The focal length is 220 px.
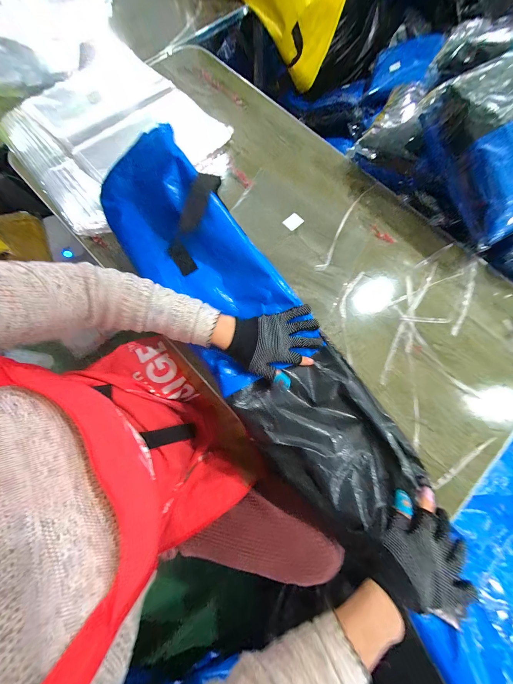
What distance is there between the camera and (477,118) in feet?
1.208

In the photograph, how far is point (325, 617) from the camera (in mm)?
278

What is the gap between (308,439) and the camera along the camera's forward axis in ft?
1.128

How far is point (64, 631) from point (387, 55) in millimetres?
1743

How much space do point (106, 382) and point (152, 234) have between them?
27.9cm

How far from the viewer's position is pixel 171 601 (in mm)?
701

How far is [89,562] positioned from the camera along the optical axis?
0.582ft

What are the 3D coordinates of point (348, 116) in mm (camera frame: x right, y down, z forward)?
(385, -940, 935)

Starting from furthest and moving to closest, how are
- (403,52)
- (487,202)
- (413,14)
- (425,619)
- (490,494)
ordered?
1. (413,14)
2. (403,52)
3. (490,494)
4. (425,619)
5. (487,202)

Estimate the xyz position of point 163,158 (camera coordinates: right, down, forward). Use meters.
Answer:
(-0.139, -0.274, 0.335)

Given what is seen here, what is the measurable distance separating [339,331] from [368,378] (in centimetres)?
10.2

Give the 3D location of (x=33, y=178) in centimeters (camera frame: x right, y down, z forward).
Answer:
(-47.5, -34.9, 47.8)

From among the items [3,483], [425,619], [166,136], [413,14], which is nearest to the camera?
[3,483]

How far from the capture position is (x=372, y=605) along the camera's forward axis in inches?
10.77

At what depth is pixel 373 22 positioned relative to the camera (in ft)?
3.785

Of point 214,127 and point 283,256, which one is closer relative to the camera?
point 283,256

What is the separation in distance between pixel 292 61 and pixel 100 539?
141.4cm

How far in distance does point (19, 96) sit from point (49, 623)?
95.7cm

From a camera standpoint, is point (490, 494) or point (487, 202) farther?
point (490, 494)

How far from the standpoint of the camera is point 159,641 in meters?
0.635

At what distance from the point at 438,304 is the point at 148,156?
0.582 m

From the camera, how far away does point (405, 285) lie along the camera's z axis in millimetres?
460

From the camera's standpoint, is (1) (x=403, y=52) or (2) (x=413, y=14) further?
(2) (x=413, y=14)
